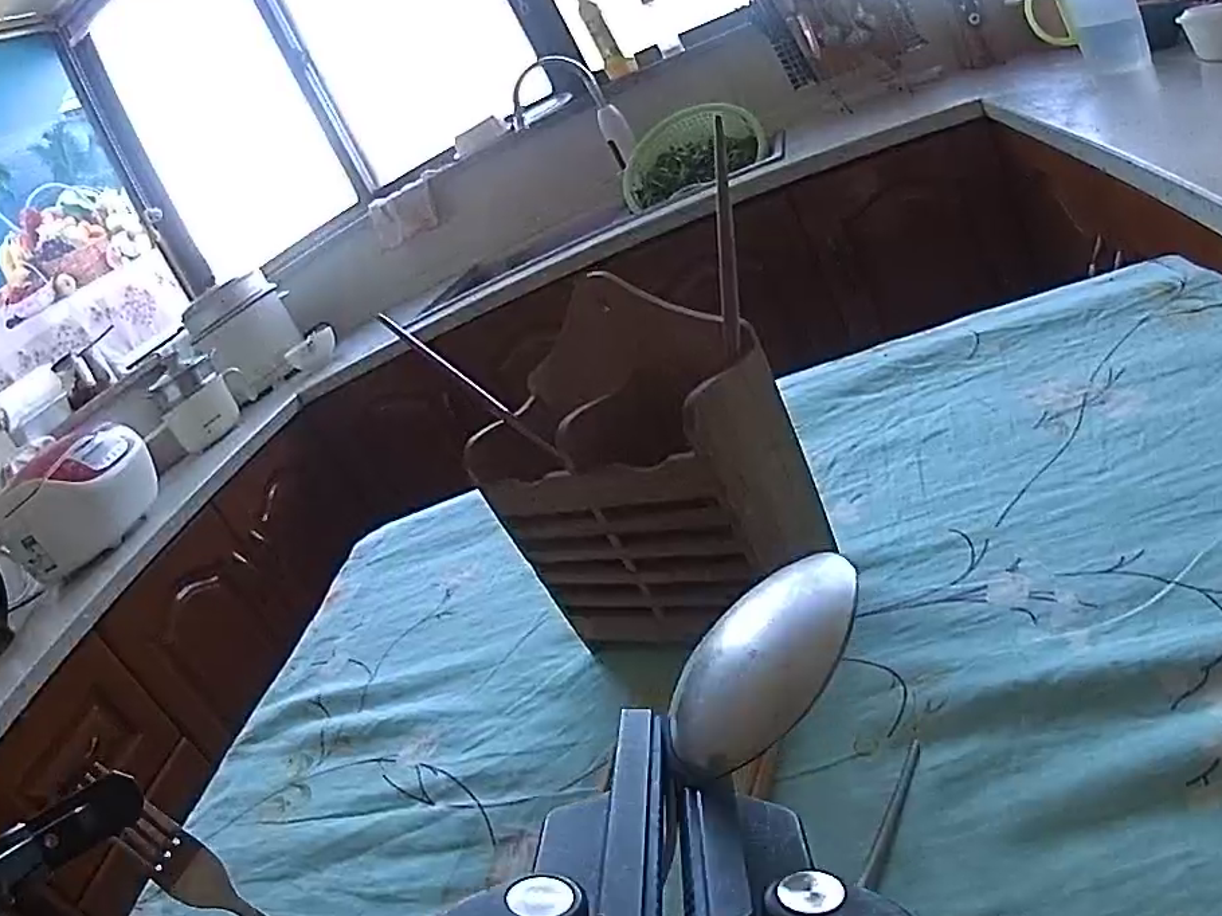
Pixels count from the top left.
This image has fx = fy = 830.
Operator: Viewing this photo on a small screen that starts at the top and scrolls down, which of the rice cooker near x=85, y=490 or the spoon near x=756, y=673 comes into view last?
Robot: The spoon
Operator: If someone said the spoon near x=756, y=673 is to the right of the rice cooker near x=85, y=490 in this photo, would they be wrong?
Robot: No
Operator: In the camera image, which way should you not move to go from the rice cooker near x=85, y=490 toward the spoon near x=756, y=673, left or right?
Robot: Left
